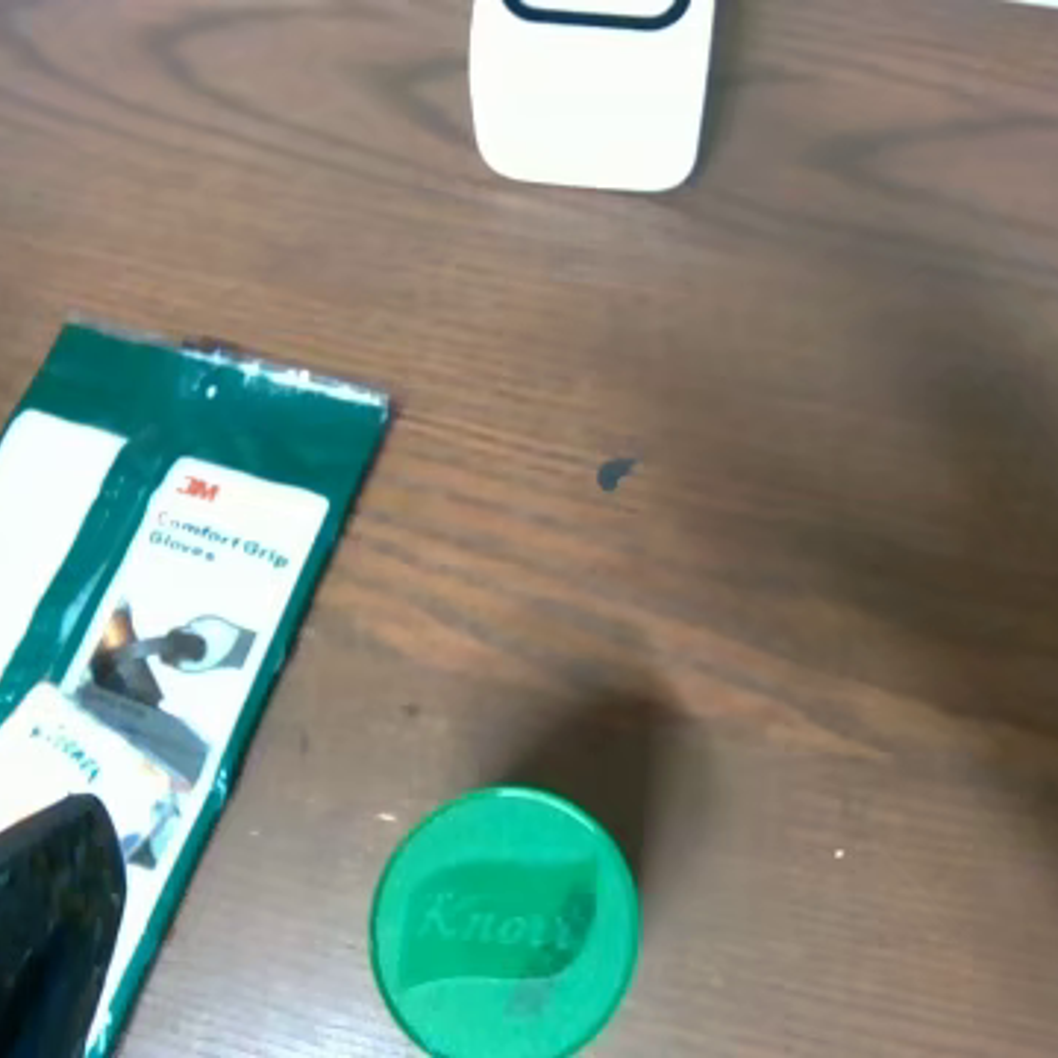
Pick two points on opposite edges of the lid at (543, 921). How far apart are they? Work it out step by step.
Actual span ≈ 6.4 cm
Edges: (371, 921), (639, 921)
Span in pixels = 639 - 371 = 268 px
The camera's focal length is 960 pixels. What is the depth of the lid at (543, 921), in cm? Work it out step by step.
Distance = focal length × actual span / span in pixels = 960 × 6.4 / 268 = 22.9 cm
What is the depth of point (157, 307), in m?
0.38
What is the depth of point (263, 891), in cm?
30.7
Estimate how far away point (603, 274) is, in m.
0.38
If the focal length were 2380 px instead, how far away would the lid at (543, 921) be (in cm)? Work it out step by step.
Distance = focal length × actual span / span in pixels = 2380 × 6.4 / 268 = 56.8 cm
